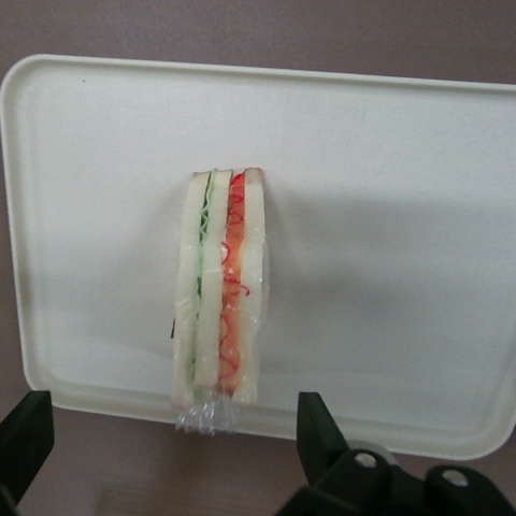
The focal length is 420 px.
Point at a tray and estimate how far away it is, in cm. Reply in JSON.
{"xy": [378, 215], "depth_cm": 27.5}
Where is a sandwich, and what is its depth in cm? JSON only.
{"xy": [221, 285], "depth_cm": 23.5}
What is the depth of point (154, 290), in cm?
31.2
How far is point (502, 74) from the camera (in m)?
0.241
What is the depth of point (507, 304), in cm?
28.4
